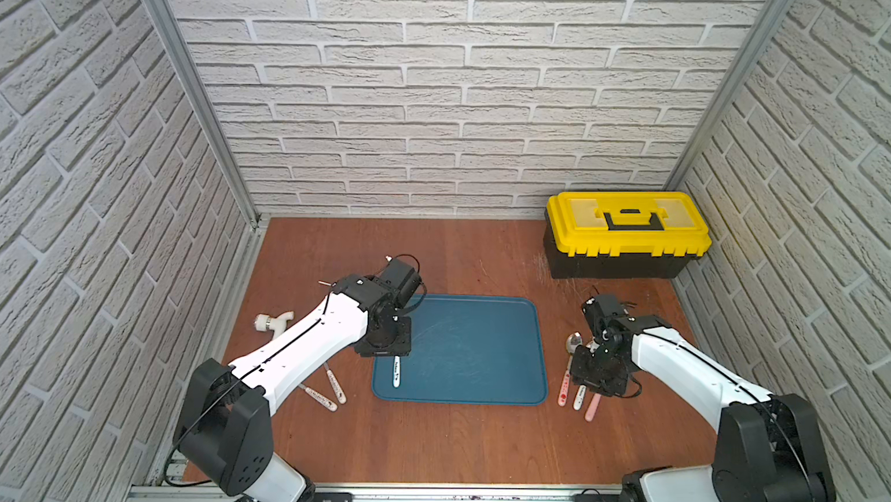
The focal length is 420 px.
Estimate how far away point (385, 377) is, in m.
0.911
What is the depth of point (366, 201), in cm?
123.1
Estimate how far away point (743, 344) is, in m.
0.908
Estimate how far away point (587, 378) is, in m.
0.785
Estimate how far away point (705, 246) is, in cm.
97.5
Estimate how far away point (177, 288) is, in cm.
90.6
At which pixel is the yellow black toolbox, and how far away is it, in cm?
(590, 234), 97.2 cm
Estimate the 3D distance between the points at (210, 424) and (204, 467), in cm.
4.3
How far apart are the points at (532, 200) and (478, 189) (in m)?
0.167
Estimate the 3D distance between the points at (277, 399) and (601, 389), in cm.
59.0
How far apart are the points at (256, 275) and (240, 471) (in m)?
0.739
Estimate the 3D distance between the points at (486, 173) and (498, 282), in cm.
30.1
